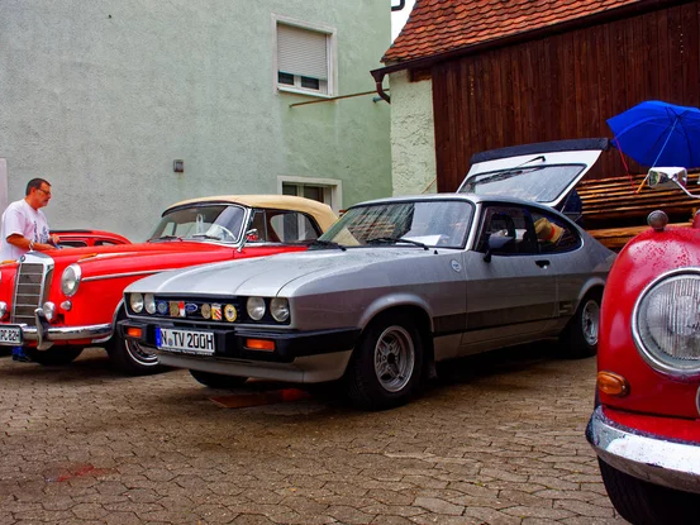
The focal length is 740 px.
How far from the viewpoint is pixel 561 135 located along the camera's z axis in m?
11.4

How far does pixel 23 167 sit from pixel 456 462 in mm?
10046

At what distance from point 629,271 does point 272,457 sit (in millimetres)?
2032

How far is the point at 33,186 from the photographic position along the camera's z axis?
7173 millimetres

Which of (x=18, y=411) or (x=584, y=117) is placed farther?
(x=584, y=117)

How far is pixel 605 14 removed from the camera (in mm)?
10765

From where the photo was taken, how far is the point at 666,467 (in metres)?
2.17

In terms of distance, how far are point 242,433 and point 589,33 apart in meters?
9.18

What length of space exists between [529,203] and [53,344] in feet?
13.0

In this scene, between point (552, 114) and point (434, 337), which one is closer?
point (434, 337)

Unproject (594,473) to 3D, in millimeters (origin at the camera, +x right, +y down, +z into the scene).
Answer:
(1103, 954, 3345)

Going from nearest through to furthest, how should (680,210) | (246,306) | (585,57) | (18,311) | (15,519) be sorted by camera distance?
(15,519)
(246,306)
(18,311)
(680,210)
(585,57)

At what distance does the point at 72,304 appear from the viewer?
5.86 metres

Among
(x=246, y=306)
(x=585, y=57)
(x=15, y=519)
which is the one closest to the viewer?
(x=15, y=519)

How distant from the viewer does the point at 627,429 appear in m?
2.37

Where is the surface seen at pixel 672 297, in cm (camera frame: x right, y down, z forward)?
(100, 11, 228)

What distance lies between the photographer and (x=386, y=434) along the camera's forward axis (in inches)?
160

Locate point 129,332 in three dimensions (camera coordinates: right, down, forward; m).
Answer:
(-1.50, 0.47, 5.05)

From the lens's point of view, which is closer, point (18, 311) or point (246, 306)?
point (246, 306)

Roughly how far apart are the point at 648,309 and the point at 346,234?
3.45 metres

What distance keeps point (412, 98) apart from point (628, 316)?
11382mm

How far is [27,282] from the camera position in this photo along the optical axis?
6199 millimetres

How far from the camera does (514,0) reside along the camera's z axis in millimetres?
12777
